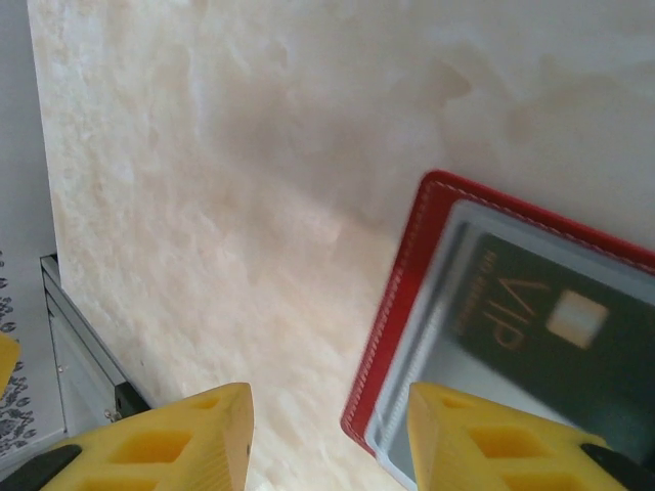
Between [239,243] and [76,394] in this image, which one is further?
[76,394]

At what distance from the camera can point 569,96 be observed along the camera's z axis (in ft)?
0.289

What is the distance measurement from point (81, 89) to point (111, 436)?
0.281 m

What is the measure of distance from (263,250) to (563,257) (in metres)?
0.117

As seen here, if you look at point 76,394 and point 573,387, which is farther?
point 76,394

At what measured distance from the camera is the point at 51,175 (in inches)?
14.18

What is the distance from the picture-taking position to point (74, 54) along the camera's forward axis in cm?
26.7

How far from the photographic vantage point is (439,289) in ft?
0.362

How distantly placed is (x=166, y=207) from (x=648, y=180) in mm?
212

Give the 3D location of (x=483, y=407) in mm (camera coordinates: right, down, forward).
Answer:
(29, 30, 75)

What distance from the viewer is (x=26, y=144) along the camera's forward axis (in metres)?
0.391

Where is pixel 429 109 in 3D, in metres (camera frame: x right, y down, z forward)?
(0.028, -0.038, 0.110)

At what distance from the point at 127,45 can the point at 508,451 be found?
0.251m

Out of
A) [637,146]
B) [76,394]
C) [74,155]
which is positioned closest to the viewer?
[637,146]

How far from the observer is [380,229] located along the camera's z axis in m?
0.130

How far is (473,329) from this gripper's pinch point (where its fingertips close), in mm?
42

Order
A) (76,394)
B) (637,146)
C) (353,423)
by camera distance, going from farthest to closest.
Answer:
1. (76,394)
2. (353,423)
3. (637,146)

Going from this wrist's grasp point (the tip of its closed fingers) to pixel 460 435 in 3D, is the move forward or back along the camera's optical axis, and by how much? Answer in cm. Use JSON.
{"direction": "back", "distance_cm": 2.7}

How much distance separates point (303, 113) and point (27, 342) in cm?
50.6

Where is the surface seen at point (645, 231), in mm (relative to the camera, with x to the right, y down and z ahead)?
(67, -4, 84)

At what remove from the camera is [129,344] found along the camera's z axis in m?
0.312

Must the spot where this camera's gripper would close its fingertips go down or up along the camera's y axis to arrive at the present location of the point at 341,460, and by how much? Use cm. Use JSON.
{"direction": "down", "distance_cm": 5.4}

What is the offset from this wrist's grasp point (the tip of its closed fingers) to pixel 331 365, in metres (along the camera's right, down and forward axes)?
(0.001, 0.011, 0.067)

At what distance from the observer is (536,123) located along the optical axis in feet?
0.306

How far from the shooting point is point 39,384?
50.4 cm

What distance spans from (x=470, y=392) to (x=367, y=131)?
82mm

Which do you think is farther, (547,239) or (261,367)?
(261,367)
